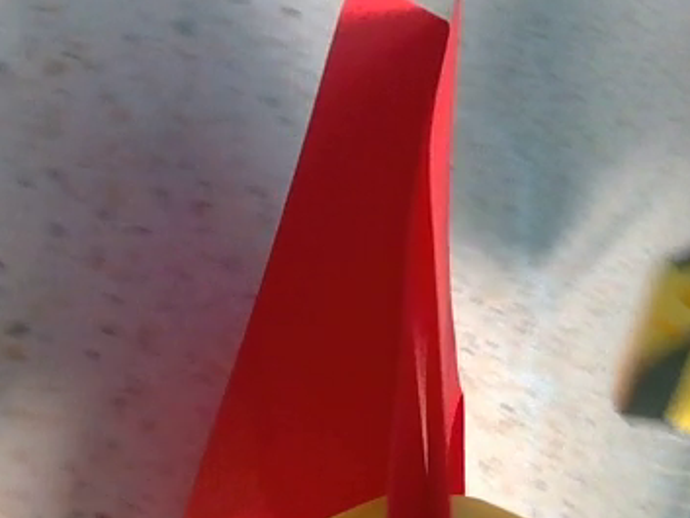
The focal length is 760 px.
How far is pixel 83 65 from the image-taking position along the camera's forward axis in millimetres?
121

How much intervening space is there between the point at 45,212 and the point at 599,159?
237 millimetres

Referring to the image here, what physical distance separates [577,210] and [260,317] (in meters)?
0.171

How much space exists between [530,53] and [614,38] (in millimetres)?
86

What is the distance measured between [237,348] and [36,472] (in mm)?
42

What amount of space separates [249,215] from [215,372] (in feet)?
0.099

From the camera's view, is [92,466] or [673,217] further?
[673,217]

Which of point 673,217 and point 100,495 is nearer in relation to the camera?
point 100,495

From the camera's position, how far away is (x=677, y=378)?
169 millimetres

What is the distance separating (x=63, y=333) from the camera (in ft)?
0.394

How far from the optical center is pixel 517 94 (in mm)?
238

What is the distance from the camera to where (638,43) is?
1.090 ft

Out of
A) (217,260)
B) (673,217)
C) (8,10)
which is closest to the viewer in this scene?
(8,10)

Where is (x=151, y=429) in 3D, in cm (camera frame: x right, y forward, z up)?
(-3.3, 13.3, -2.9)

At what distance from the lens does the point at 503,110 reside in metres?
0.231

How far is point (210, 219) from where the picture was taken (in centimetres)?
14.2

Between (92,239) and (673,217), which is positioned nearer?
(92,239)

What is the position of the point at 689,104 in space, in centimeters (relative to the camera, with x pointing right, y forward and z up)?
(19.2, 40.9, 8.6)

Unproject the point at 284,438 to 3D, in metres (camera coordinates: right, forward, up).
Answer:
(-0.011, 0.143, -0.033)

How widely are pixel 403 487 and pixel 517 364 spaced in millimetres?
176

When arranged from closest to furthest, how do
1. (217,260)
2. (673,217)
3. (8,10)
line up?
(8,10) → (217,260) → (673,217)

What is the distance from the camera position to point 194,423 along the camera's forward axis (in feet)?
0.461

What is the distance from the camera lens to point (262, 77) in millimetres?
151
